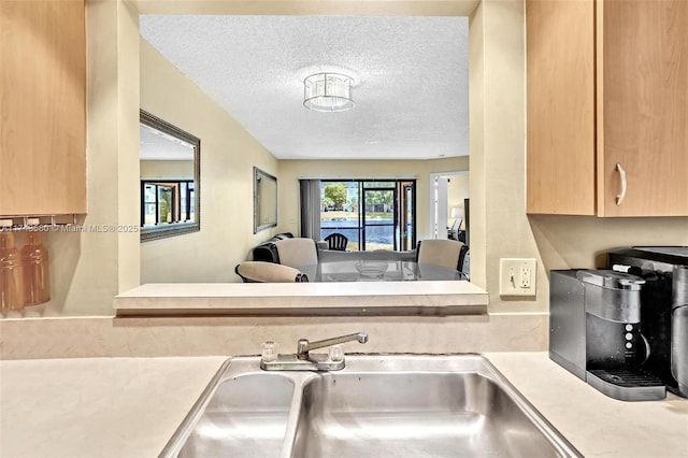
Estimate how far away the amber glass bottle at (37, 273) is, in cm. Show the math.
Edge pixels: (33, 231), (37, 305)
Real size ≈ 21.6 cm
Size in pixels = sqrt((37 - 33)^2 + (305 - 231)^2) = 74 px
Focal length ≈ 370 px
Depth = focal length * real size / size in pixels = 370 * 21.6 / 74 = 108.0 cm
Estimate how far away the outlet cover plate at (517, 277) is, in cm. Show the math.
Edge pixels: (517, 258), (517, 296)
Real size ≈ 11.7 cm
Size in pixels = 296 - 258 = 38 px
Depth = focal length * real size / size in pixels = 370 * 11.7 / 38 = 113.9 cm
